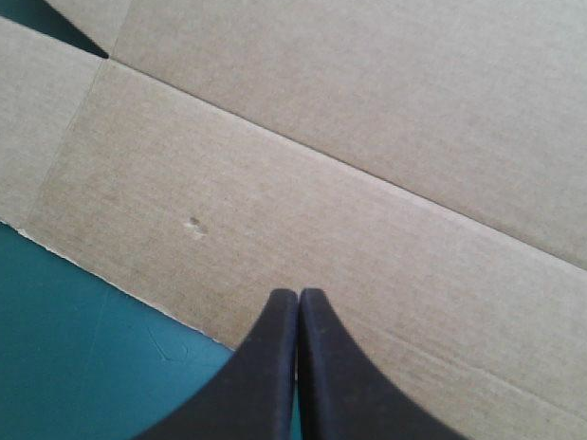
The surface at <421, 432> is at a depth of 6 centimeters.
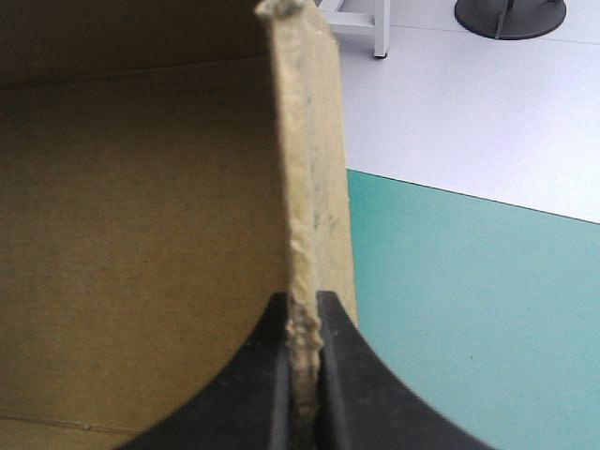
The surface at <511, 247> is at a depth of 56 centimeters.
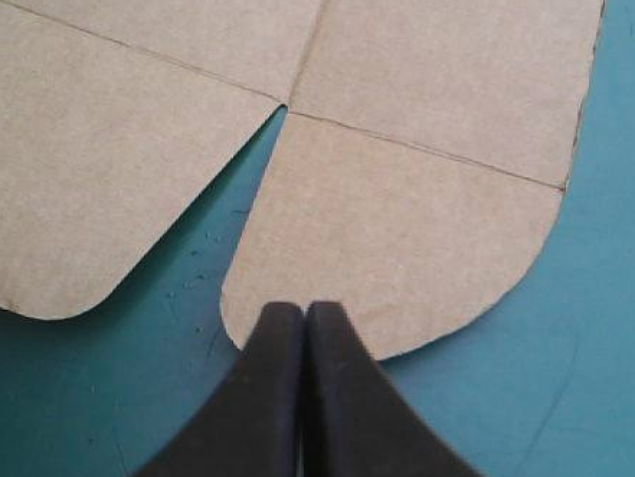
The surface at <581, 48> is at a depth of 22 centimeters.
